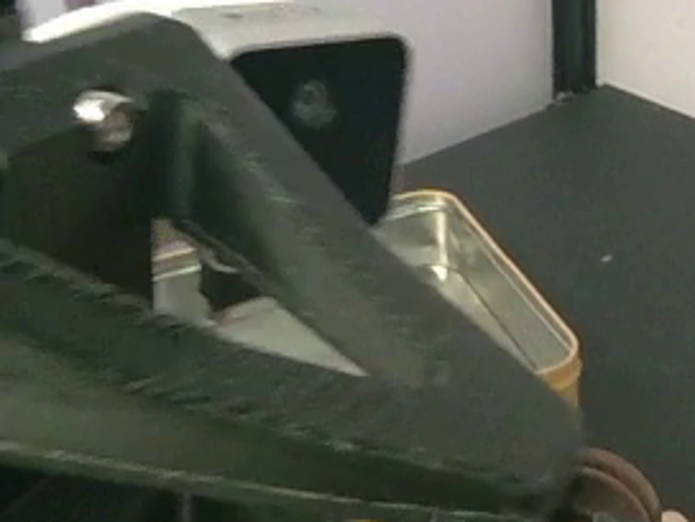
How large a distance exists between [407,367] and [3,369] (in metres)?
0.038

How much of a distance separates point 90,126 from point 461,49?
722 mm

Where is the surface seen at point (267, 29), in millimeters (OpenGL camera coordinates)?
(-13, 40, -175)

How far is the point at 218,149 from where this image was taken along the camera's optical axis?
0.404 feet

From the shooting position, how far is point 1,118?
0.110 m

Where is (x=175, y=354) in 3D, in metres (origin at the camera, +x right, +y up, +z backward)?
(-0.015, -0.008, -0.093)

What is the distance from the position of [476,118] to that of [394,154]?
2.192 feet

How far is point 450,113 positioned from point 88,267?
2.400 feet

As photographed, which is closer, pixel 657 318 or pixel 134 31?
pixel 134 31

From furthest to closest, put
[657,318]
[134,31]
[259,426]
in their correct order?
[657,318]
[134,31]
[259,426]

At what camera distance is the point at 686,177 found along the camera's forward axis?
67.5cm

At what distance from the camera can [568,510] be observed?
9.7 cm

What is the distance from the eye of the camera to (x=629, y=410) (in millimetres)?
480

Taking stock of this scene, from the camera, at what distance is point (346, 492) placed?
0.091m

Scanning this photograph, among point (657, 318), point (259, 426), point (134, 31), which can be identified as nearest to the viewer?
point (259, 426)

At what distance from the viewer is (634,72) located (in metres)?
0.833

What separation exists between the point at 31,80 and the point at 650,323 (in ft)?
1.545

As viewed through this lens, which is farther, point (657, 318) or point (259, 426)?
point (657, 318)

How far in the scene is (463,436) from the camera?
0.093 meters

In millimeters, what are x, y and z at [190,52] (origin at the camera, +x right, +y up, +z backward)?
(-20, 27, -131)

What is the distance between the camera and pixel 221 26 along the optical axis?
0.570ft
